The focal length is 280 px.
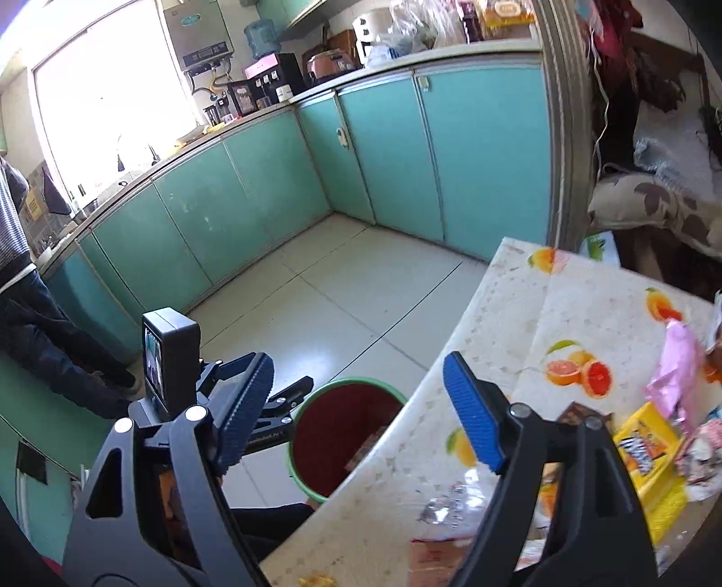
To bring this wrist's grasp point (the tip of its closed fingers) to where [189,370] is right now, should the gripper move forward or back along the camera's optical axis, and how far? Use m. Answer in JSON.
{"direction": "forward", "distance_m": 0.025}

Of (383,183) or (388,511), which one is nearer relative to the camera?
(388,511)

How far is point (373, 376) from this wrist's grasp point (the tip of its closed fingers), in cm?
69.2

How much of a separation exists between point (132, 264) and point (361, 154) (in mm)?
1236

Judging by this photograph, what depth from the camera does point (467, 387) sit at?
3.52 inches

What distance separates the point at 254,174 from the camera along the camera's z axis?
1.300 meters

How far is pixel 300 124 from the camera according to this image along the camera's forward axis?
1310 mm

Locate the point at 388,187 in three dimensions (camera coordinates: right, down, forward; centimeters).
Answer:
(12.2, -40.7, 112.8)

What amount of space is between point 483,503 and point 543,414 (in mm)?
90

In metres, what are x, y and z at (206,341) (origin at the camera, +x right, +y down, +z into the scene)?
(-0.695, 0.266, 1.111)

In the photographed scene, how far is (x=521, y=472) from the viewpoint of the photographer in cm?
4.7

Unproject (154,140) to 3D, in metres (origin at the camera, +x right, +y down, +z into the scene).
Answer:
(-1.282, -0.890, 1.210)

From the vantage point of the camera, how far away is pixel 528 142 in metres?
0.555

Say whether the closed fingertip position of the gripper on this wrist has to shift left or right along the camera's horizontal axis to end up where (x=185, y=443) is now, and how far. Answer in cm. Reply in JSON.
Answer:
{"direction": "left", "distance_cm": 4.8}

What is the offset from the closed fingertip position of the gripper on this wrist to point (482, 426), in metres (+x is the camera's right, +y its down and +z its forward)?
(0.038, 0.009, -0.055)

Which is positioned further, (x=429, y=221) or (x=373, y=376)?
(x=429, y=221)

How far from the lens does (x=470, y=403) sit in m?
0.085

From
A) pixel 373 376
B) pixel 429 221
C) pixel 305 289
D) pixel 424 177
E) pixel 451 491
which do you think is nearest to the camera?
pixel 451 491

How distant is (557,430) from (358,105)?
3.756ft

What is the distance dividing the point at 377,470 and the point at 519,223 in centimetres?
79.9

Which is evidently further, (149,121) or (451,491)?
(149,121)

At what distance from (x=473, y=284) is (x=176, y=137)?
1499 millimetres

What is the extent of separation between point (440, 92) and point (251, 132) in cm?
97.5

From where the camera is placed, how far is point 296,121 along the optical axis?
130.5cm

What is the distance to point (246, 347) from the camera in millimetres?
1012

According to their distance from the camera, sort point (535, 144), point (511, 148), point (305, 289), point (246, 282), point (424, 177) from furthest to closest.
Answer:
1. point (246, 282)
2. point (305, 289)
3. point (424, 177)
4. point (511, 148)
5. point (535, 144)

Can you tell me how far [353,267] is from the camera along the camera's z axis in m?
1.210
